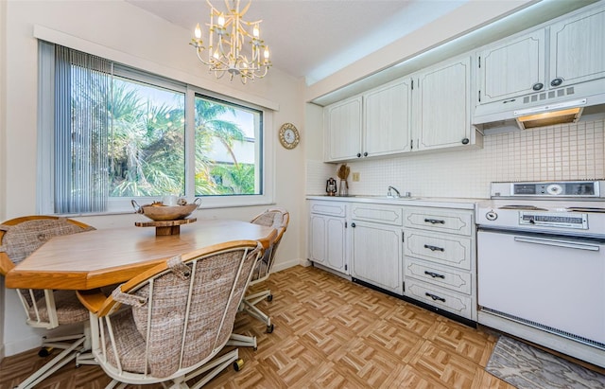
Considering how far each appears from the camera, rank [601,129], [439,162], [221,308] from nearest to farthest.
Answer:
[221,308] → [601,129] → [439,162]

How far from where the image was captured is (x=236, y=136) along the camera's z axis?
2809 mm

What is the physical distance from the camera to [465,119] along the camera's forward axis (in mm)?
2010

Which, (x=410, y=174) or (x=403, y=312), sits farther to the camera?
(x=410, y=174)

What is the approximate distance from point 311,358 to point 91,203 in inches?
79.8

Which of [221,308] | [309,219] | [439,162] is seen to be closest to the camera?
[221,308]

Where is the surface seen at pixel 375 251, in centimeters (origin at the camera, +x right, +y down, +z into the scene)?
(79, 61, 238)

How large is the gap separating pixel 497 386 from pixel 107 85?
3.39 m

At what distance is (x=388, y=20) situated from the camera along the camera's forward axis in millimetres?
2109

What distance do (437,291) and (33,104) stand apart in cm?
342

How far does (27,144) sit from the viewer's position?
151 centimetres

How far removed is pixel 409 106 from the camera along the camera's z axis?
240cm

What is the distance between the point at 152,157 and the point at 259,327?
1.85m

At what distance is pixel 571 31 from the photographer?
1532mm

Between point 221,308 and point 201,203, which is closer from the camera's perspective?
point 221,308

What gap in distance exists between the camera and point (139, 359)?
0.85 meters

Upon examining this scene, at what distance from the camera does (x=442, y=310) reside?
192 cm

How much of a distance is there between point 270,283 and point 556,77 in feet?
10.1

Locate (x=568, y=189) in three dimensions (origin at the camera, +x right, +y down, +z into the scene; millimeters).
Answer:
(2070, -37, 1707)

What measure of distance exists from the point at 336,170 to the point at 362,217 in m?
1.24

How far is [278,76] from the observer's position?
117 inches

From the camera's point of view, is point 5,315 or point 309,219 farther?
point 309,219

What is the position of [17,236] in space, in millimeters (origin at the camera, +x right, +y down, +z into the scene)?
(-1626, 237, 1252)
